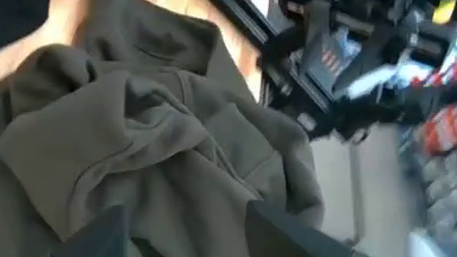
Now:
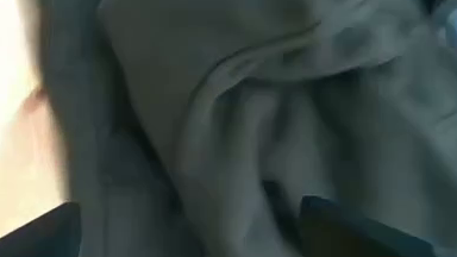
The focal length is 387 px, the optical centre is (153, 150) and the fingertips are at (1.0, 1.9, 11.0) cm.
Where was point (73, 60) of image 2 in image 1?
out of view
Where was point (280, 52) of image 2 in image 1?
[121, 158]
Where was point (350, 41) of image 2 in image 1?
[167, 138]
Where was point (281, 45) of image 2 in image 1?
[118, 155]
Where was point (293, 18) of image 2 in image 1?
[114, 143]
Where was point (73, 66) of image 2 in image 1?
out of view
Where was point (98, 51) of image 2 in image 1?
[2, 175]
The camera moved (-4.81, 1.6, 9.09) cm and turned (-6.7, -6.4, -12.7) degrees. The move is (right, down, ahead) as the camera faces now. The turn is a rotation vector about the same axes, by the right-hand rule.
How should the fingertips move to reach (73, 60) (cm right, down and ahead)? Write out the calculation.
In image 1: out of view, so can't triangulate
Depth by eye ≈ 22.8 cm
Right of the camera = (x − centre x) × depth / focal length = (73 − 153) × 22.8 / 387 = -4.7 cm
Down from the camera = (y − centre y) × depth / focal length = (60 − 150) × 22.8 / 387 = -5.3 cm
From the fingertips = (right, down, depth) − fingertips = (-4.7, -5.3, 22.8) − (1.0, 1.9, 11.0) = (-5.7, -7.2, 11.8) cm
Between the fingers? no
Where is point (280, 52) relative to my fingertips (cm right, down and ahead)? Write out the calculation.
In image 1: (121, 158)
Lens distortion: small
Without the rotation = (121, 158) rotated by (6.7, 6.4, 12.7) degrees = (168, 111)
Disparity in x = 168 − 280 = -112 px
Pixels from centre = 168 − 153 = 15 px
Depth = (focal length × move right − pixels from centre × move ahead) / disparity = (387 × (-4.81) − 15 × 9.09) / (-112) = (-1861.47 − 136.35) / (-112) = -1997.82 / (-112) = 17.8 cm
Right of the camera = (x − centre x) × depth / focal length = (280 − 153) × 17.8 / 387 = 5.8 cm
Down from the camera = (y − centre y) × depth / focal length = (52 − 150) × 17.8 / 387 = -4.5 cm
From the fingertips = (right, down, depth) − fingertips = (5.8, -4.5, 17.8) − (1.0, 1.9, 11.0) = (4.8, -6.4, 6.8) cm
Between the fingers? no
